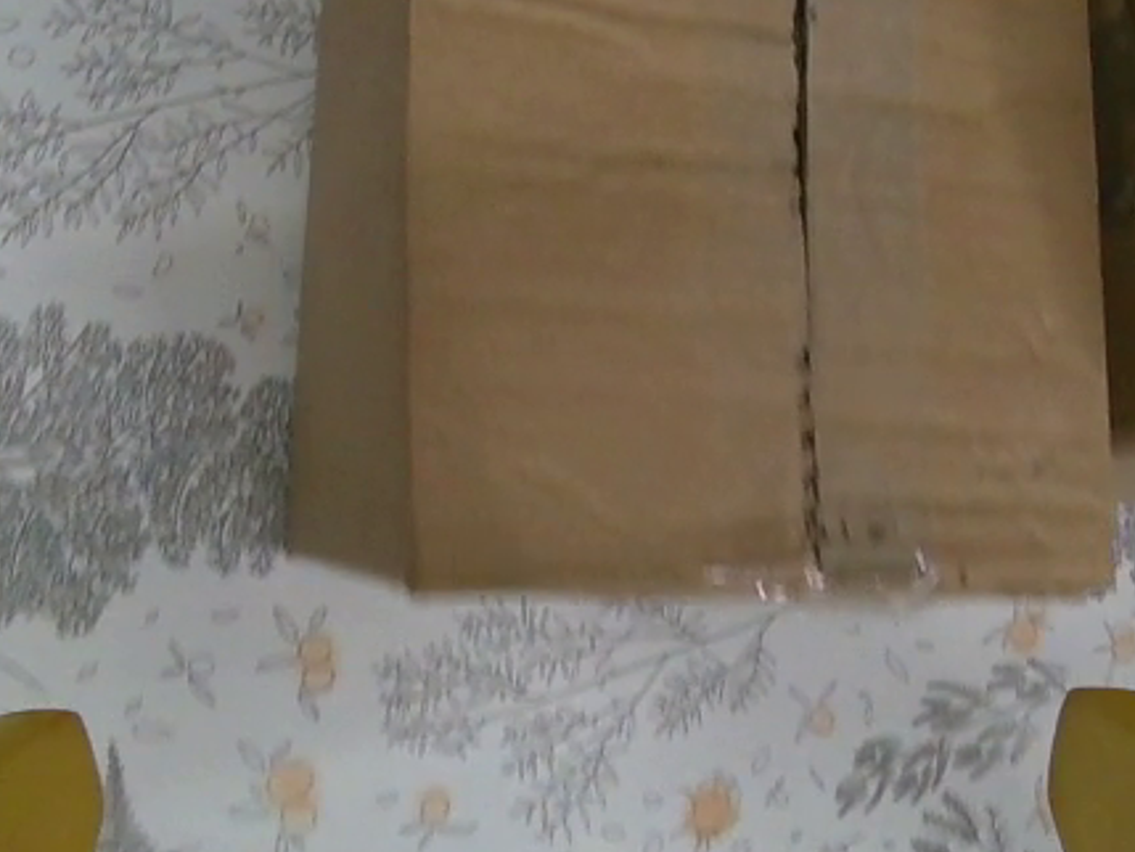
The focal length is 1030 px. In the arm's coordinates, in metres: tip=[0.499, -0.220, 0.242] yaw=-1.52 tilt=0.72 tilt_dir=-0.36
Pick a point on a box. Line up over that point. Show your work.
Box: pixel (705, 279)
Going straight down, the gripper lands at: (311, 638)
Offset right in the picture ≈ 0.044 m
Offset up in the picture ≈ 0.064 m
Picture right, in the arm's axes = (cos(yaw), sin(yaw)) = (cos(-1.52), sin(-1.52)) = (0.051, -0.999)
Picture up, in the arm's axes = (-sin(yaw), cos(yaw)) = (0.999, 0.051)
Move = offset right × picture right + offset up × picture up = 0.044 × (0.051, -0.999) + 0.064 × (0.999, 0.051) = (0.066, -0.041) m
New position = tip + move = (0.499, -0.220) + (0.066, -0.041) = (0.565, -0.261) m
Distance to move = √(0.066² + (-0.041)²) = 0.078 m
Lined up before the move (within 0.02 m)? 0.078 ≥ 0.02, so no
